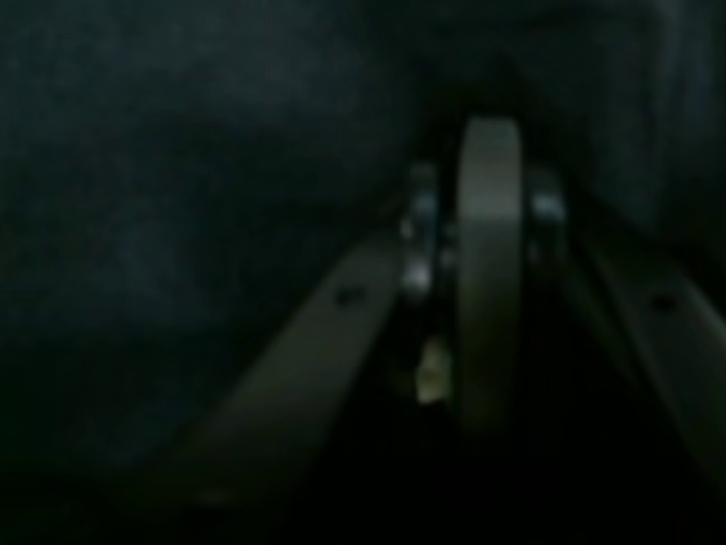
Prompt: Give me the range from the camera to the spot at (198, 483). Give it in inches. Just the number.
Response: 2.6

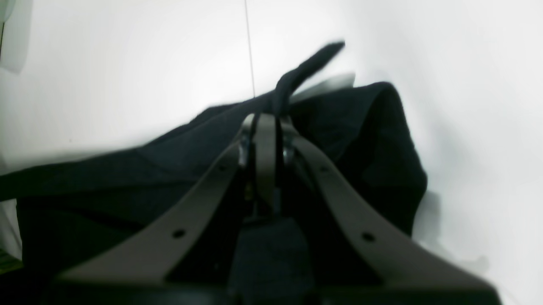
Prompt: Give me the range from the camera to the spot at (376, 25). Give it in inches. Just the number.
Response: 7.5

